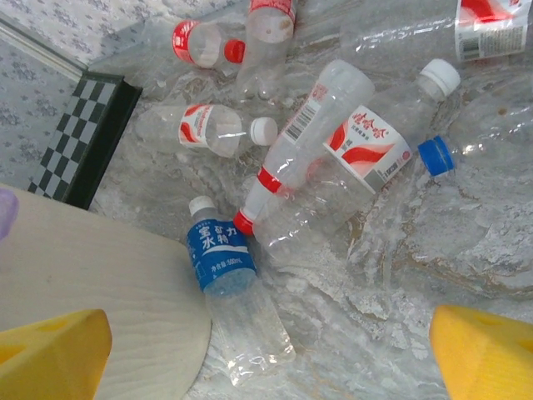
To shift the view from the blue-labelled bottle at x=256, y=341 toward the white cap at x=439, y=71, should the camera pan right or left? -> right
Looking from the bottom of the picture upward, is the white cap at x=439, y=71 seen later than the blue-labelled bottle at x=256, y=341? -> yes
Moving the center of a region of interest from the blue-labelled bottle at x=256, y=341 over to the white cap at x=439, y=71, is the horizontal move to the left or right? -> right
